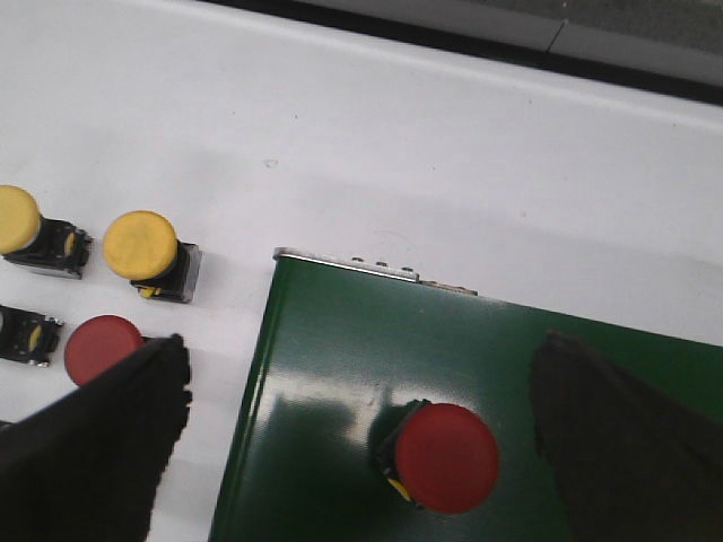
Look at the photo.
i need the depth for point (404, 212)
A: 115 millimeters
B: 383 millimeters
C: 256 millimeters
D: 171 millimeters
B
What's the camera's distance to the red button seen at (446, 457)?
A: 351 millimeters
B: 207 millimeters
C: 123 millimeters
B
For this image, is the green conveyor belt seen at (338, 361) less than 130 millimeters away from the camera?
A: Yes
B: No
B
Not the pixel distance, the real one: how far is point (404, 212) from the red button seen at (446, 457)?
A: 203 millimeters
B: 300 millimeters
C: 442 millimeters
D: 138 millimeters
A
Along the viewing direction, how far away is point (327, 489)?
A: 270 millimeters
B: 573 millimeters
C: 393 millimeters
A
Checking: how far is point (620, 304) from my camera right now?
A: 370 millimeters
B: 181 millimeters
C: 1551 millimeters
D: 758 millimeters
A
